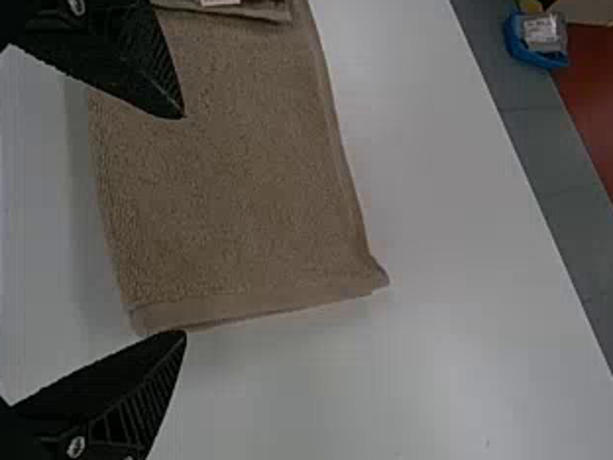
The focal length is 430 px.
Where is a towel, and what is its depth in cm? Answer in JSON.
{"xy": [230, 205], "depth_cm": 27.2}
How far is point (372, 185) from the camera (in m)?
0.34
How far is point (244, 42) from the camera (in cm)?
31.5
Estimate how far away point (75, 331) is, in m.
0.22
